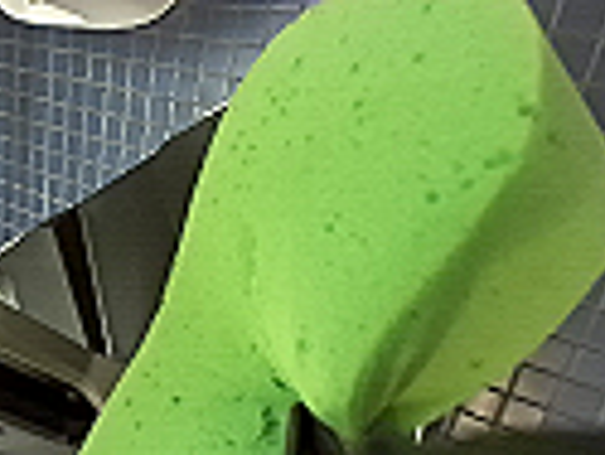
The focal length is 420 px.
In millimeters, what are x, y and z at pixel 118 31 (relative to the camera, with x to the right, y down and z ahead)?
(-336, -359, 739)

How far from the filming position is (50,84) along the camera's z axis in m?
0.817

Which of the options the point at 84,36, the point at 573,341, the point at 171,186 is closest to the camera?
the point at 171,186

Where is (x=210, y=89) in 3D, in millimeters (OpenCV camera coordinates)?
(-155, -232, 699)

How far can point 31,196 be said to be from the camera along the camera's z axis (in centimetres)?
89.7

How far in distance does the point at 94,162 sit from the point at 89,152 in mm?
23

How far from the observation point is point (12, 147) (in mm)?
891

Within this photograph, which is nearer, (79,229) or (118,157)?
(79,229)

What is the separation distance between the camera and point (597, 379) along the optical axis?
590mm

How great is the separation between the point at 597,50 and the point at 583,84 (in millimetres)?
37

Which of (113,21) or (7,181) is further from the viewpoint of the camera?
(7,181)

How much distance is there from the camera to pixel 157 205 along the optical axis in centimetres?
50.0

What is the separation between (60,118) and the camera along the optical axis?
0.823 meters

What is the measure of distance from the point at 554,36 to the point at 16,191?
3.400 feet

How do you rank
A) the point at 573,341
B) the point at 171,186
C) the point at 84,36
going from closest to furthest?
the point at 171,186, the point at 573,341, the point at 84,36

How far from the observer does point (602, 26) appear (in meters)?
0.515

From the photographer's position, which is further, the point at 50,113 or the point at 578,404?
the point at 50,113

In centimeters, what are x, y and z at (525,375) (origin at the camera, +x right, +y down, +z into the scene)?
(30.1, 20.2, 61.5)

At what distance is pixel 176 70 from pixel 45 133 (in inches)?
14.32

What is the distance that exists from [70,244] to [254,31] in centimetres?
42.4

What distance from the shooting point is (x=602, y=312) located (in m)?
0.577

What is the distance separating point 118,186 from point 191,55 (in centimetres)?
29.7

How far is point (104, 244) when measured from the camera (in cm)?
53.7
